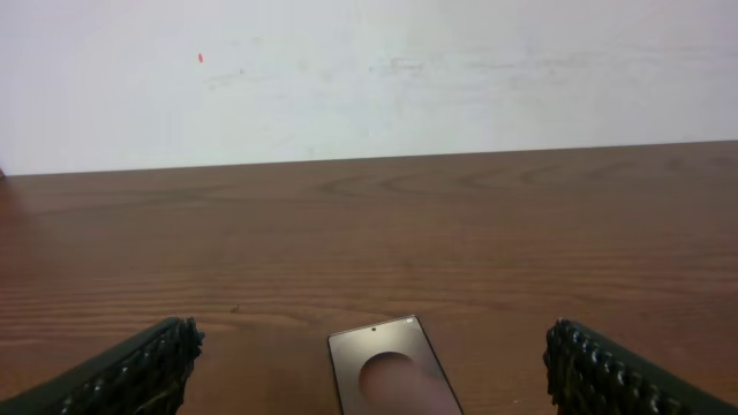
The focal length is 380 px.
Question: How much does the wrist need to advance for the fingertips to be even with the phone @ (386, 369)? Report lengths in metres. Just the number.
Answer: 0.123

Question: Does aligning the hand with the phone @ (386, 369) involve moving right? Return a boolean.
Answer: true

